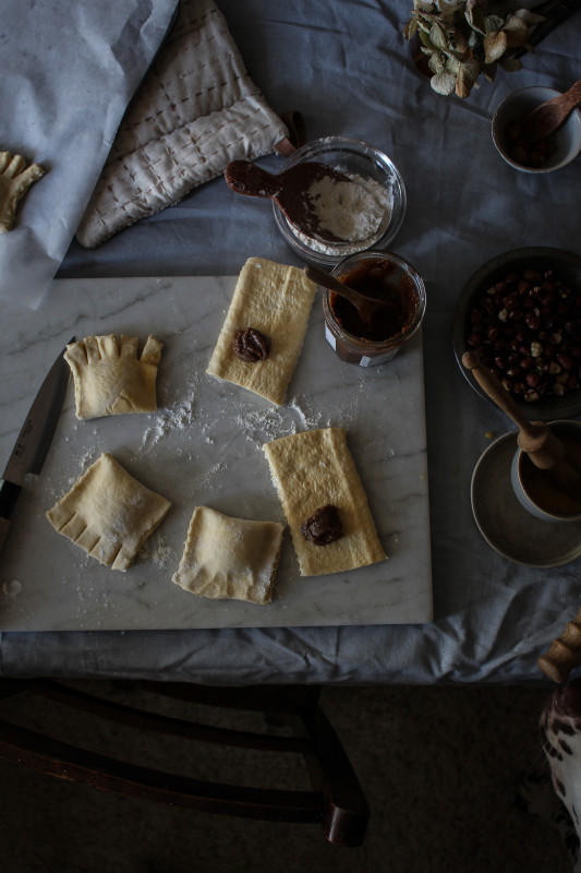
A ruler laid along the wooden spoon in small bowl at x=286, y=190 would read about 12 centimeters.
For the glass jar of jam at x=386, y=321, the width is 8 centimeters.
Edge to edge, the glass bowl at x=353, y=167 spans 12 centimeters.
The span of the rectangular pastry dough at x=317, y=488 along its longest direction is 12 centimeters.
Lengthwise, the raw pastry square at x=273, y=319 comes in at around 11 centimeters.
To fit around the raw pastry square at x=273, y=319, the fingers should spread 7 centimeters.
